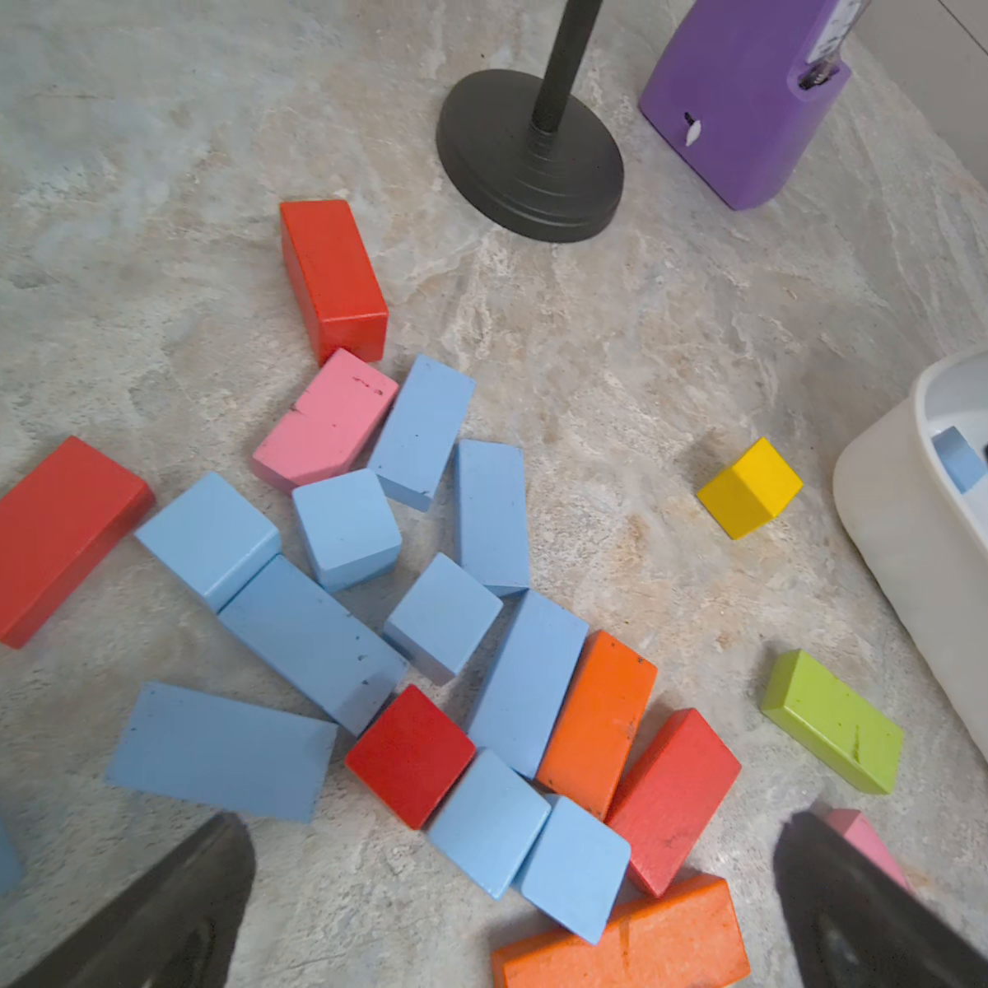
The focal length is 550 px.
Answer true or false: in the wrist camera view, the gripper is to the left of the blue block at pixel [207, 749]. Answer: False.
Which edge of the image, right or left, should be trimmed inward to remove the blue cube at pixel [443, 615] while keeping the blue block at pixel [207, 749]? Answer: Right.
